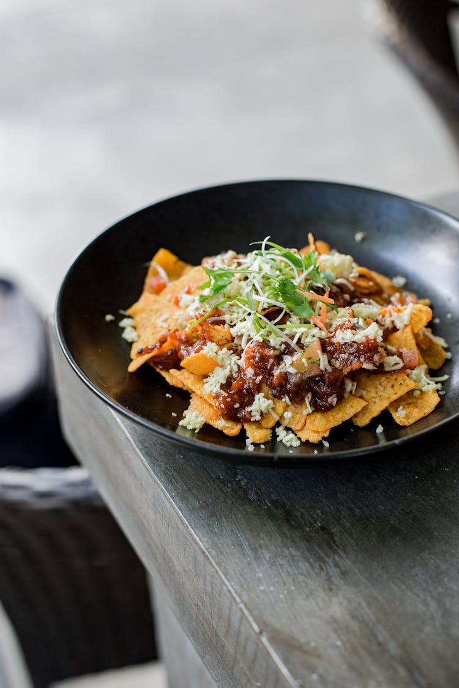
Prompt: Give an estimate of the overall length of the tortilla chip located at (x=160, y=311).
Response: 2.7 in or so.

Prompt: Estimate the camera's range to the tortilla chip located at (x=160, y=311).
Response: Somewhere near 27.1 in.

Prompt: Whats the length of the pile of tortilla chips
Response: Probably 6.8 in.

